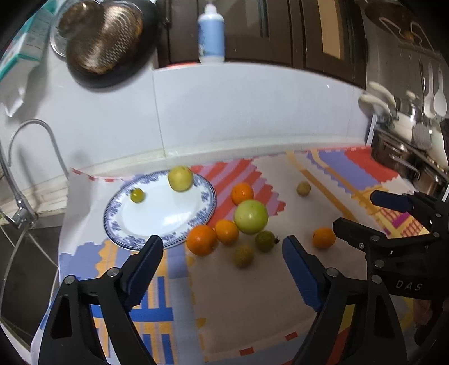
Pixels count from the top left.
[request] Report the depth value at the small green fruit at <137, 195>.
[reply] 12.0 in
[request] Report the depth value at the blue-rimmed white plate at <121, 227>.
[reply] 10.0 in
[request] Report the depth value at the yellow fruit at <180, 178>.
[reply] 12.4 in
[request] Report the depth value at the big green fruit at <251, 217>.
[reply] 8.8 in
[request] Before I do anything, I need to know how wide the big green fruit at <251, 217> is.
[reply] 1.9 in
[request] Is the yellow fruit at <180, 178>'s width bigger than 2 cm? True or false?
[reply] true
